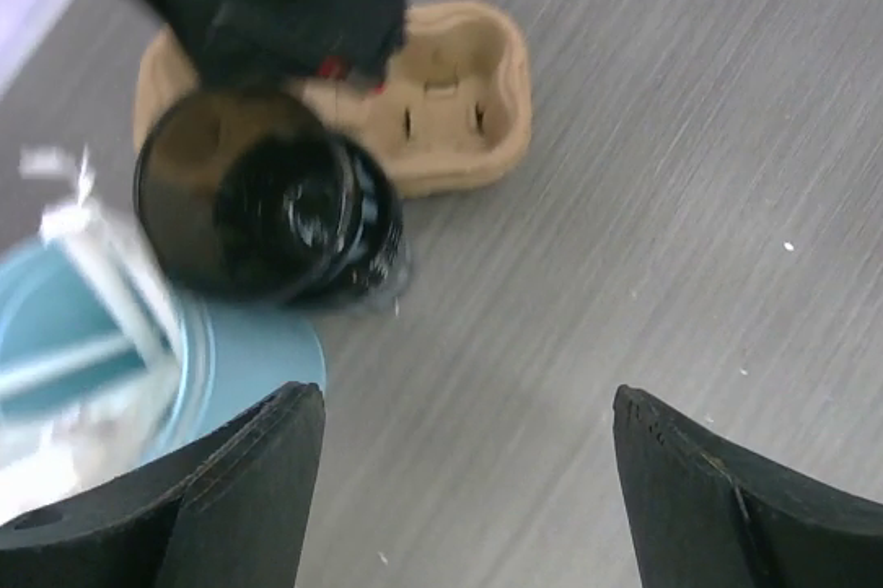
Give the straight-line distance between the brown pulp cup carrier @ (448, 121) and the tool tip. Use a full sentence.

Measured from the fingertips, the brown pulp cup carrier @ (448, 121) is 282mm away.

